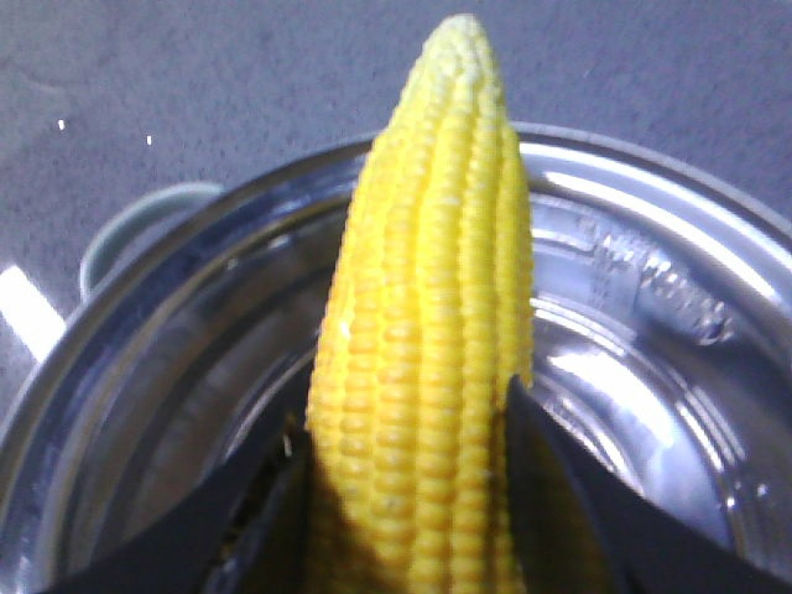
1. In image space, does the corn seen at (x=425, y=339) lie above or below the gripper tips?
Above
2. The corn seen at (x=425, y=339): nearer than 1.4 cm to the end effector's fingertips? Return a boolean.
False
